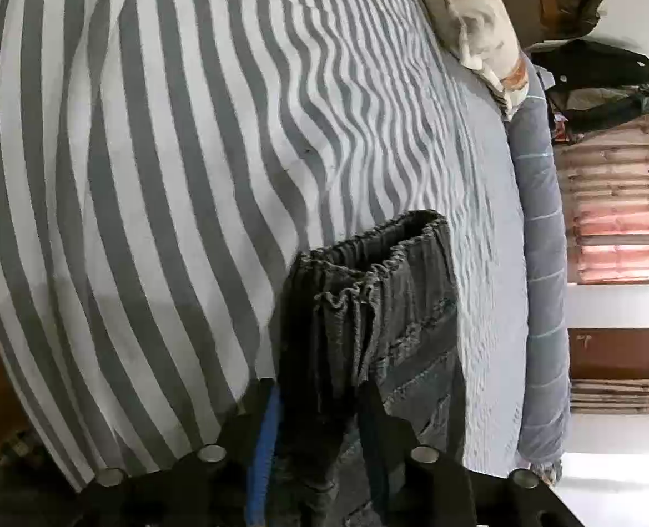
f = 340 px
- larger camera distance the spot at <398, 493> or the spot at <155, 323>: spot at <155, 323>
- larger camera distance the spot at <41, 263> or the spot at <563, 140>: spot at <563, 140>
- larger camera distance the spot at <88, 188> or the spot at <242, 516>: spot at <88, 188>
- depth to the spot at <181, 313> (cm): 9.5
- straight-line distance the spot at <41, 263> to the spot at <563, 140> (cm): 356.0
